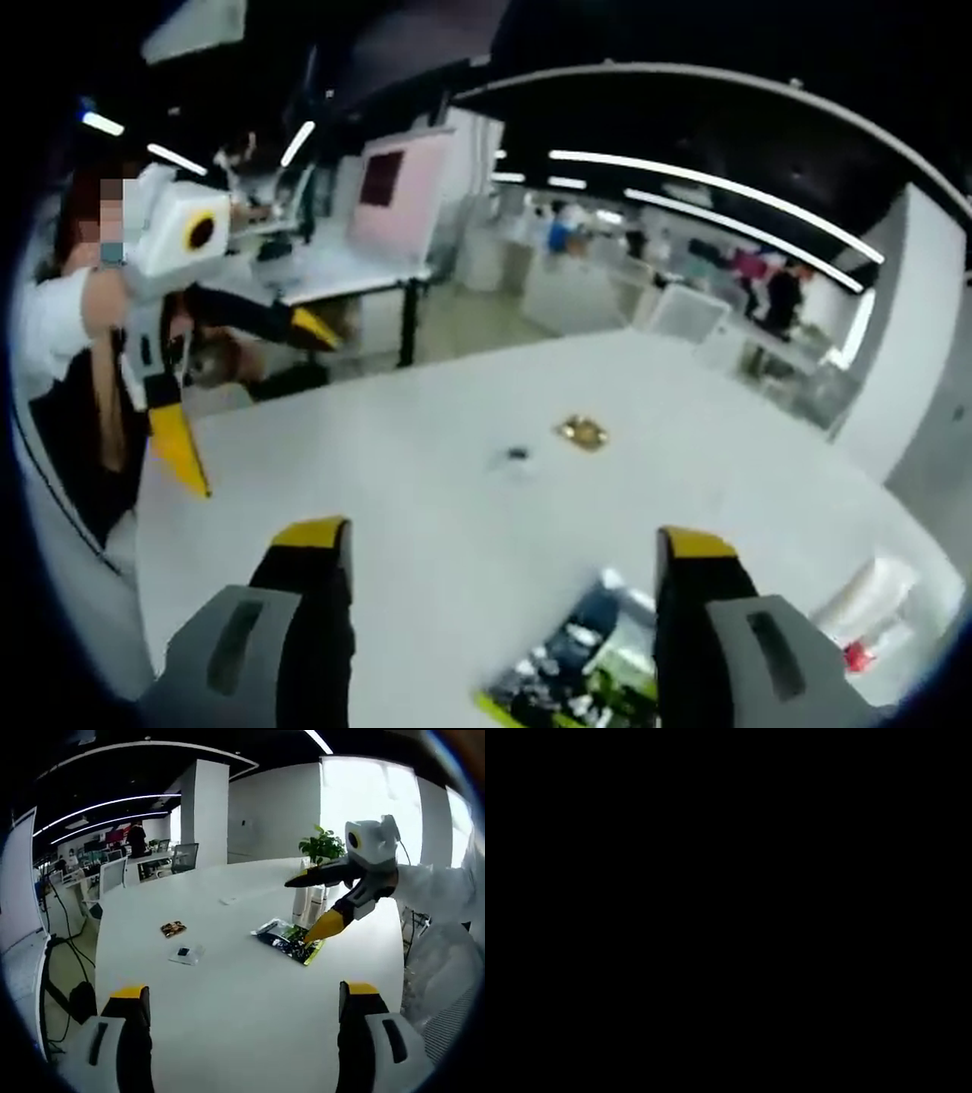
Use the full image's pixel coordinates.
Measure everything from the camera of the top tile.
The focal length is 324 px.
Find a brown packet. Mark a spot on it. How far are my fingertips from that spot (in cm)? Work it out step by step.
Where the fingertips would meet: at (533, 511), depth ≈ 12.8 cm
Brown packet: at (581, 433), depth ≈ 41.2 cm
Ahead = object depth - fingertip depth = 41.2 - 12.8 = 28.4 cm
Right of the fingertips ≈ 9.0 cm
Down from the fingertips ≈ 1.7 cm
Total distance = √(ahead² + right² + down²) = √(28.4² + 9.0² + 1.7²) = 29.8 cm
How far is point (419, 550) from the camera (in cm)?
23.0
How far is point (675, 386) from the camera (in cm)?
61.9
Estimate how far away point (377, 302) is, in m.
1.735
